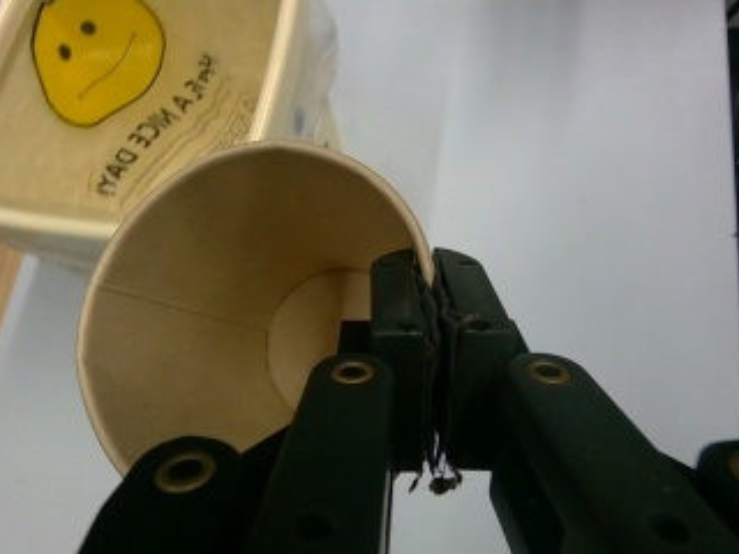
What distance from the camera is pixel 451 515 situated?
0.29m

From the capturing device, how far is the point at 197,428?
131 millimetres

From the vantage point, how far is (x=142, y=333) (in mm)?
126

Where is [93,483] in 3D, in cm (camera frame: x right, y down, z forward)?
(-18.3, 13.7, 33.1)

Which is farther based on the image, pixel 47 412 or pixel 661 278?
pixel 47 412

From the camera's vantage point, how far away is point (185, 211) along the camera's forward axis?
121 millimetres

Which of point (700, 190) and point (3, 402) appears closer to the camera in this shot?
point (700, 190)

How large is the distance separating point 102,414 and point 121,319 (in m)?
0.03

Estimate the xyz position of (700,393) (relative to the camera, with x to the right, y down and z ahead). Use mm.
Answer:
(195, 68, 290)

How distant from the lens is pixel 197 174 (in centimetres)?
11.1

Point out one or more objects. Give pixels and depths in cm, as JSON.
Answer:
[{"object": "paper cup", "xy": [229, 301], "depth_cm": 16.3}]

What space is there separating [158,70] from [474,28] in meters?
0.23

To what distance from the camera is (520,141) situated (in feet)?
1.16

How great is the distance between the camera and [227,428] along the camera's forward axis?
0.476ft

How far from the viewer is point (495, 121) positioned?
1.188 ft

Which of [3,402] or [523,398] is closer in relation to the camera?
[523,398]

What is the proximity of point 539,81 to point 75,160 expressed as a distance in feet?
1.05

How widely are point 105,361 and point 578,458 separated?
0.10 meters
